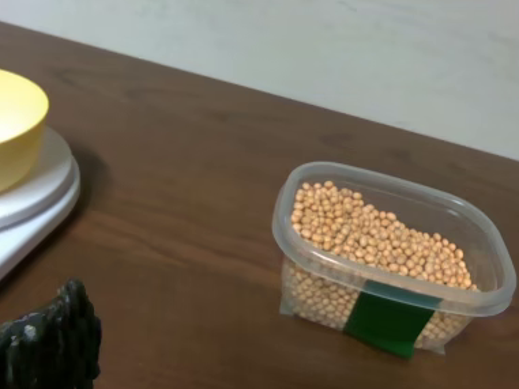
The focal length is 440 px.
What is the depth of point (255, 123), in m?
0.533
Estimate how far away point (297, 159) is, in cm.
47.8
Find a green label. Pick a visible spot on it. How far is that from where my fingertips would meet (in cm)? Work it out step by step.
Where the fingertips would meet: at (308, 332), depth ~ 9.5 cm
Green label: at (387, 321), depth ~ 27.8 cm
Ahead = object depth - fingertip depth = 27.8 - 9.5 = 18.3 cm
Right of the fingertips ~ 4.9 cm
Down from the fingertips ~ 6.1 cm
Straight-line distance = sqrt(ahead**2 + right**2 + down**2) = sqrt(18.3**2 + 4.9**2 + 6.1**2) = 19.9 cm
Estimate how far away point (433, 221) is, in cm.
34.3
